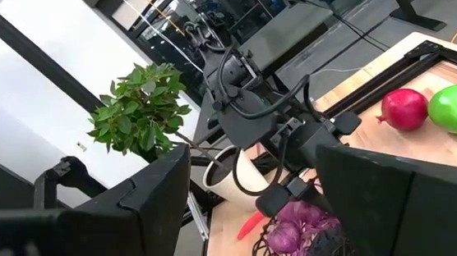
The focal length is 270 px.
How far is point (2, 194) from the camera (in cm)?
214.2
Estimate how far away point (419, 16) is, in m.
2.476
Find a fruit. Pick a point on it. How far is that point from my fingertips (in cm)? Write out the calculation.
Where the fingertips would meet: pixel (255, 153), depth ≈ 10.9 cm
Fruit: pixel (403, 103), depth ≈ 50.2 cm
Forward = object depth − fingertip depth = 50.2 − 10.9 = 39.3 cm
Right of the fingertips ≈ 32.2 cm
Down from the fingertips ≈ -2.8 cm
Distance = √(forward² + right² + down²) = √(39.3² + 32.2² + (-2.8)²) = 50.9 cm
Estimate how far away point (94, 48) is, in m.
3.411
